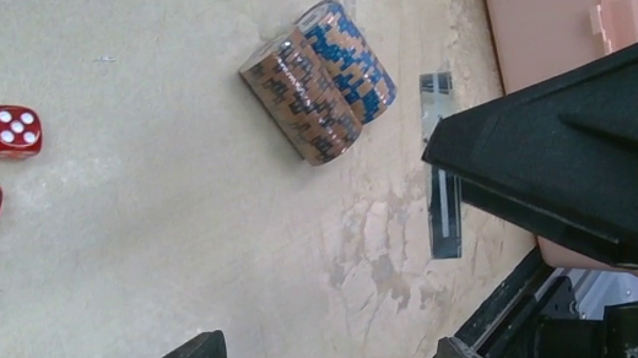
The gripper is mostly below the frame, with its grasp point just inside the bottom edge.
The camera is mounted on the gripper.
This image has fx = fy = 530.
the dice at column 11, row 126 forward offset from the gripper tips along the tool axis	0.09 m
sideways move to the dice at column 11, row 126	0.13 m to the left
